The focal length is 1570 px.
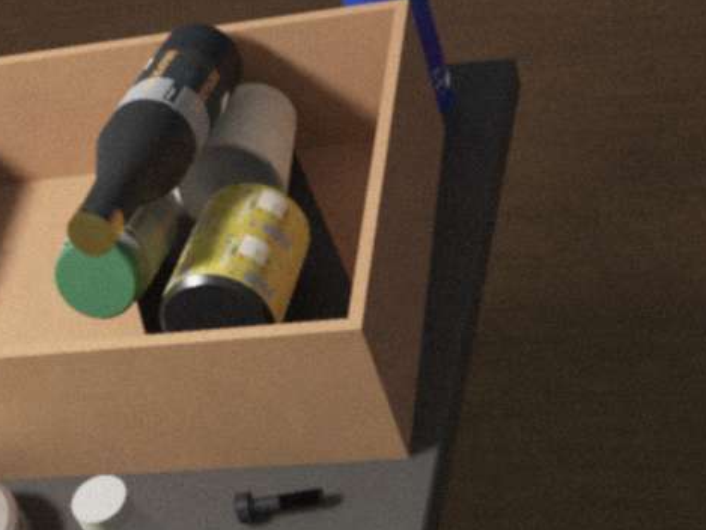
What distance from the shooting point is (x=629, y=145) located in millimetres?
2285

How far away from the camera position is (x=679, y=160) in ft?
7.344

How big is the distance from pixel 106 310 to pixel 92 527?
0.234 metres

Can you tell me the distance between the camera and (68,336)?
3.607 ft

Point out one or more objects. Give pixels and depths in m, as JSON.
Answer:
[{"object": "bolt", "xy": [273, 503], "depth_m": 0.939}, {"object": "can", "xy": [238, 262], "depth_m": 0.951}, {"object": "cup", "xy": [250, 128], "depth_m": 1.066}, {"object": "jar", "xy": [119, 268], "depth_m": 0.998}]

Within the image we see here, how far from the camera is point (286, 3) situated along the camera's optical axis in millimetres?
2751

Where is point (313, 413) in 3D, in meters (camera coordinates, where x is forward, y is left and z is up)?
(0.933, 0.023, -0.088)

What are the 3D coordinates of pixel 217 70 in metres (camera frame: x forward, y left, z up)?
(1.051, 0.091, 0.131)

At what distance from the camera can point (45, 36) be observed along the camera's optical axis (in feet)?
9.432

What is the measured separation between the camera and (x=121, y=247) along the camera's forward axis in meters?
0.999

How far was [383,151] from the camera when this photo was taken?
971 mm

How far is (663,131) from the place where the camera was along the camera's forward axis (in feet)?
7.505
